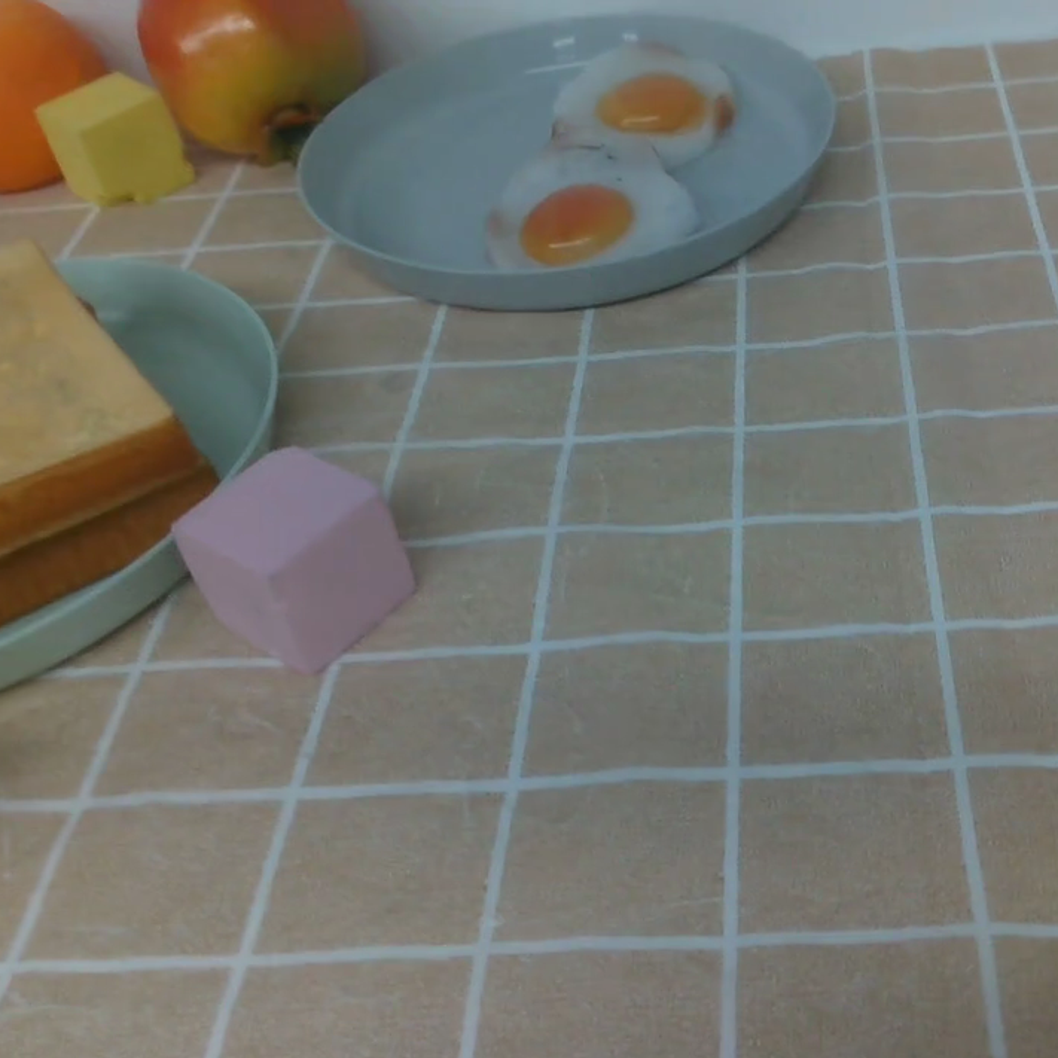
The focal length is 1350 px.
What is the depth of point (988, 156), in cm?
47.3
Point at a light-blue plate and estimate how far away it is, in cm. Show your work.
Pixel: (415, 151)
Opposite edges: (306, 201), (832, 126)
Size in pixels = √((832 − 306)² + (201 − 126)²) = 531 px
Real size ≈ 18.3 cm
Distance from the camera = focal length × real size ÷ size in pixels = 1350 × 18.3 ÷ 531 = 46.5 cm
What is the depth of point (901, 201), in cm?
45.6
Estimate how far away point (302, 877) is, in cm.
27.9
